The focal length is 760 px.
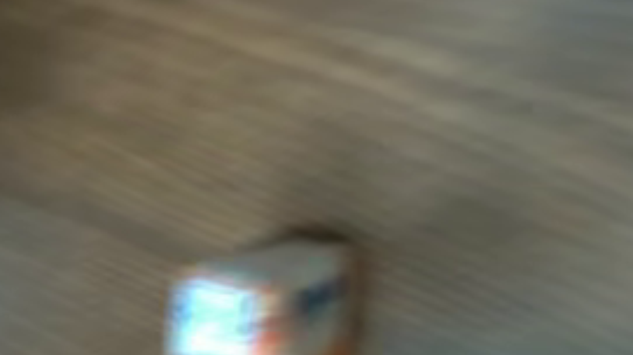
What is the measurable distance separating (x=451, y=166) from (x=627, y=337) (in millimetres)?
62

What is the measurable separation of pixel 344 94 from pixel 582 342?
0.09 m

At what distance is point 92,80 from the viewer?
24.4cm

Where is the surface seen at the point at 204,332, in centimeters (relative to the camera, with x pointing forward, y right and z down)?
(17.0, -2.5, 3.5)

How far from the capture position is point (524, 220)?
192mm

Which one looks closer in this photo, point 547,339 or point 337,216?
point 547,339

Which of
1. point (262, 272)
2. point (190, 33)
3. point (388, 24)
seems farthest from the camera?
point (190, 33)

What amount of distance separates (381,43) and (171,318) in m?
0.11

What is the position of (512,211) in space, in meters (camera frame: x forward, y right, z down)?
(0.193, 0.051, 0.009)

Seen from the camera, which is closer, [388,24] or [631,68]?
[631,68]

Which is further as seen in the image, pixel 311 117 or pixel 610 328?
pixel 311 117

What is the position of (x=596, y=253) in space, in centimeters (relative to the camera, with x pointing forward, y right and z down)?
(18.5, 7.1, 1.9)

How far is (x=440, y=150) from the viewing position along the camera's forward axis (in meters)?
0.20

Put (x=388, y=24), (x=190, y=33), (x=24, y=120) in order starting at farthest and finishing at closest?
(x=24, y=120) → (x=190, y=33) → (x=388, y=24)

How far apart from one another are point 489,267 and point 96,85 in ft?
0.44

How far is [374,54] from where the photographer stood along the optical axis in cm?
20.5

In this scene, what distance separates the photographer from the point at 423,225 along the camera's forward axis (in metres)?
0.20

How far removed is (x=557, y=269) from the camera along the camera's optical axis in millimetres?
189

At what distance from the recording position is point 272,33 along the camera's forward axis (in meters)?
0.22

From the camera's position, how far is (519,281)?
0.19 meters

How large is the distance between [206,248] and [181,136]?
3.4 centimetres

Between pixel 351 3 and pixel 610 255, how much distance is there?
0.312 feet

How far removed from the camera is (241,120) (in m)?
0.22
